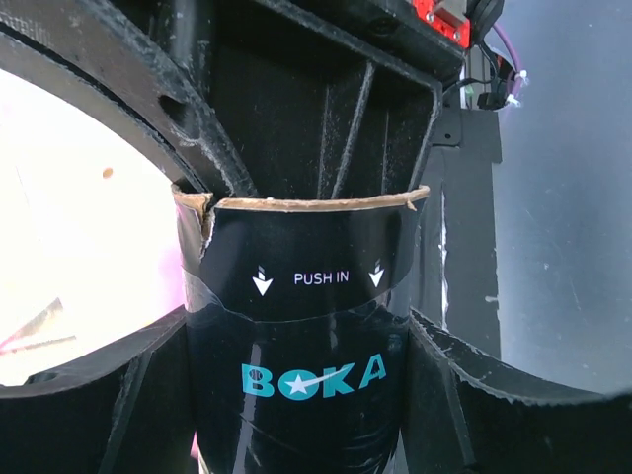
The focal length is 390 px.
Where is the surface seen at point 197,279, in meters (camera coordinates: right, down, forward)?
(-0.029, 0.009, 0.090)

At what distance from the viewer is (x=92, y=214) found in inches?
13.39

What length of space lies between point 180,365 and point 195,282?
0.028 metres

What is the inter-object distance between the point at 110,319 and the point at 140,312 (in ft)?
0.090

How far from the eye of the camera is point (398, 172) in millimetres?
102

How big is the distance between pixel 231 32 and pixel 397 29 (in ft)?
0.114

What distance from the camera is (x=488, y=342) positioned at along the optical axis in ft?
1.088

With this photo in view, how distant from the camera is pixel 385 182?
0.105 meters

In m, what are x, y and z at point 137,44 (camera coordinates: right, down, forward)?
(-0.030, -0.031, 0.061)

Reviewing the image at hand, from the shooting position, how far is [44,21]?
0.064 metres

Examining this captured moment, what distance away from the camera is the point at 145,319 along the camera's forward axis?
0.340m

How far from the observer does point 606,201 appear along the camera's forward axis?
1.255 feet

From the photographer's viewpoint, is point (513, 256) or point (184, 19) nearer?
point (184, 19)

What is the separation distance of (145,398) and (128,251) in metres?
0.314

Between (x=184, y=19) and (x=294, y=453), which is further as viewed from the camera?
(x=294, y=453)

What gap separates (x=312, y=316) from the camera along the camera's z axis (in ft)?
0.271

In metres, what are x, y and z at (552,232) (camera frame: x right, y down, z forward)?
(0.223, -0.007, 0.370)

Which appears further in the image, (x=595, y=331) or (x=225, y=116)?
(x=595, y=331)

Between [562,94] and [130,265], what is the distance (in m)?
0.492

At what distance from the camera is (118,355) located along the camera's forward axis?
83 millimetres

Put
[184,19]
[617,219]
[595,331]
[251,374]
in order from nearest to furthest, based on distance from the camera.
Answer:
1. [184,19]
2. [251,374]
3. [595,331]
4. [617,219]

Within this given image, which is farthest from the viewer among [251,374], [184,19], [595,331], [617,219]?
[617,219]

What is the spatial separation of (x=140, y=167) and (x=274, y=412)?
329mm
